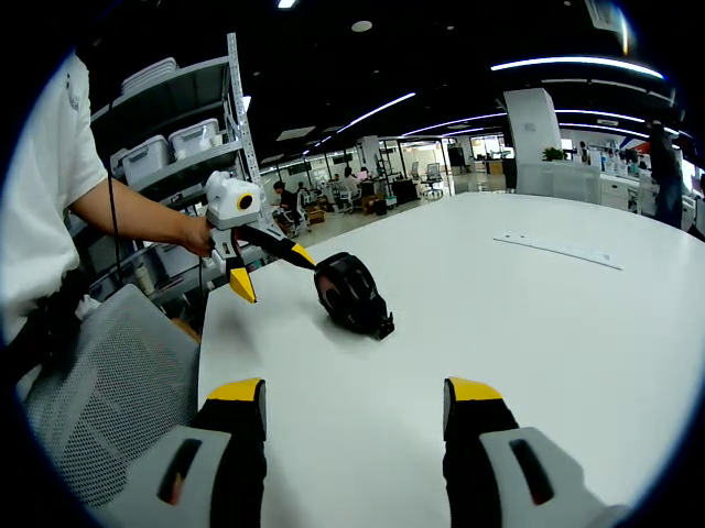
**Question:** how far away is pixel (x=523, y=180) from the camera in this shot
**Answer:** roughly 0.82 m

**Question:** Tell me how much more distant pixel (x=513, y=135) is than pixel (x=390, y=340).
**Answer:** roughly 3.16 m

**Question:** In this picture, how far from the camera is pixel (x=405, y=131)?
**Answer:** roughly 4.84 m

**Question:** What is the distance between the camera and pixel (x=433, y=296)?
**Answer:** roughly 0.30 m

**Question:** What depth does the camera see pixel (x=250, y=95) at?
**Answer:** roughly 2.37 m

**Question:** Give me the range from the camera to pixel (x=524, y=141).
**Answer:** roughly 3.26 m

